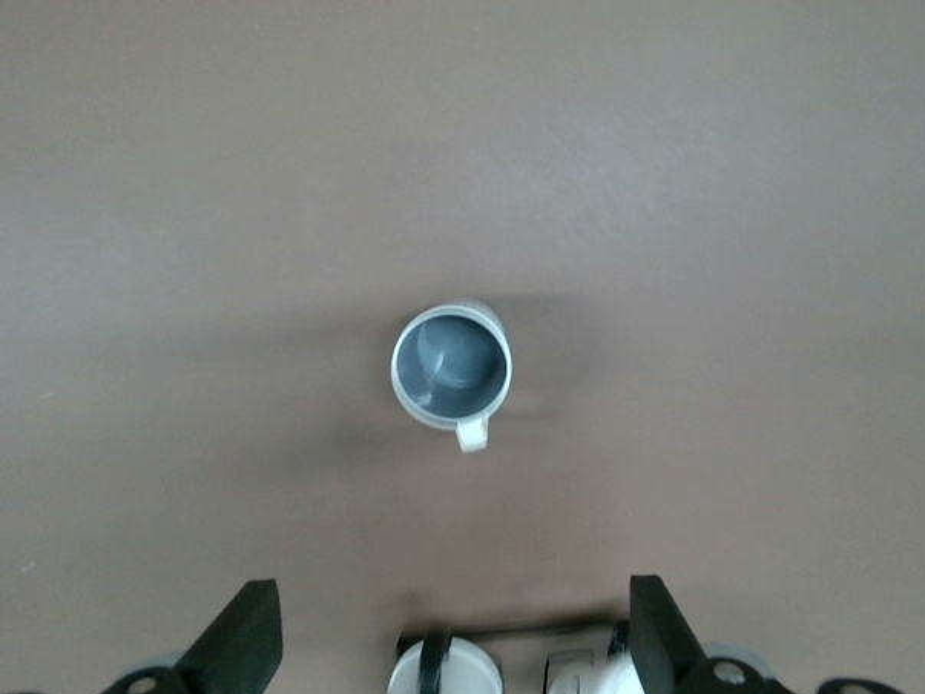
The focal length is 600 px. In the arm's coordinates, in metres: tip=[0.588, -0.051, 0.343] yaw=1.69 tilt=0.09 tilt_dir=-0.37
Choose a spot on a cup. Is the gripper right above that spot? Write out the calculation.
Cup: pixel (451, 356)
Going straight down, the gripper lands at: (494, 369)
Offset right in the image ≈ -0.036 m
Offset up in the image ≈ 0.005 m
Image right, in the arm's axes = (cos(yaw), sin(yaw)) = (cos(1.69), sin(1.69)) = (-0.119, 0.993)
Image up, in the arm's axes = (-sin(yaw), cos(yaw)) = (-0.993, -0.119)
Move = offset right × image right + offset up × image up = -0.036 × (-0.119, 0.993) + 0.005 × (-0.993, -0.119) = (-0.001, -0.036) m
New position = tip + move = (0.588, -0.051) + (-0.001, -0.036) = (0.587, -0.087) m
Length of the move = √((-0.001)² + (-0.036)²) = 0.036 m
Lined up (within 0.02 m)? 0.036 ≥ 0.02, so no
